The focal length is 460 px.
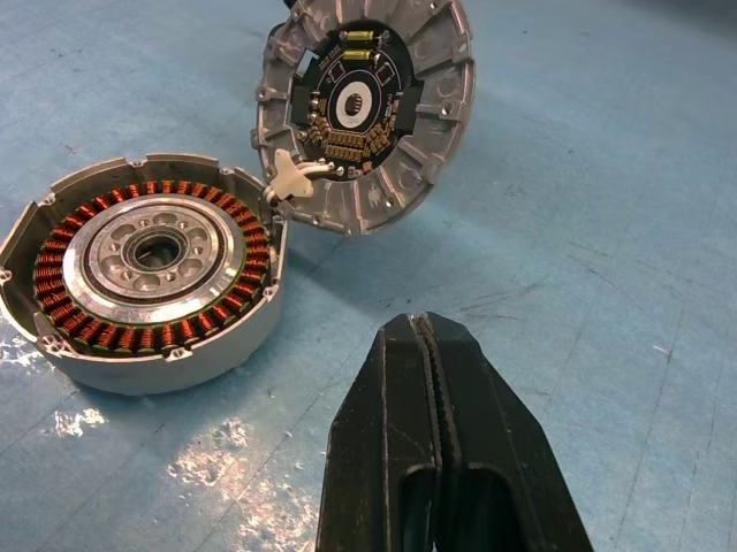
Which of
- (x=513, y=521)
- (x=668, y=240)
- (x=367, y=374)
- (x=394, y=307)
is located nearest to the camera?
(x=513, y=521)

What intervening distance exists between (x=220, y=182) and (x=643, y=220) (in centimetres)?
22.1

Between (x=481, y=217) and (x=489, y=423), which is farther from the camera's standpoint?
(x=481, y=217)

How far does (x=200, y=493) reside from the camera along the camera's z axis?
5.79 inches

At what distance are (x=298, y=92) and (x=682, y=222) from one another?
0.722 feet

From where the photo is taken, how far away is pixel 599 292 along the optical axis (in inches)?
8.44

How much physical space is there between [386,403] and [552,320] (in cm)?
15.5

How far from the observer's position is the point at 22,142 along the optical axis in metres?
0.230

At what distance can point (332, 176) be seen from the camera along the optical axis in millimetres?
168

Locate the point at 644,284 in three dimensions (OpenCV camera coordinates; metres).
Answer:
(0.139, 0.004, 0.221)

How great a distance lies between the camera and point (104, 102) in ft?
0.833

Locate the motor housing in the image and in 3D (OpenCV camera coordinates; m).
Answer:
(150,269), at (-0.074, -0.002, 0.159)

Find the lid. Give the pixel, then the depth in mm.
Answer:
(365,109), 160 mm

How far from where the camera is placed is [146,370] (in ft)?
0.447

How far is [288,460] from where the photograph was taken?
15.6 cm

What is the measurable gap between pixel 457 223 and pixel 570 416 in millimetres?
103

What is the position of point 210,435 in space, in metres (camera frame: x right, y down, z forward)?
(-0.052, 0.055, 0.158)

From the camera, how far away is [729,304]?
220 millimetres
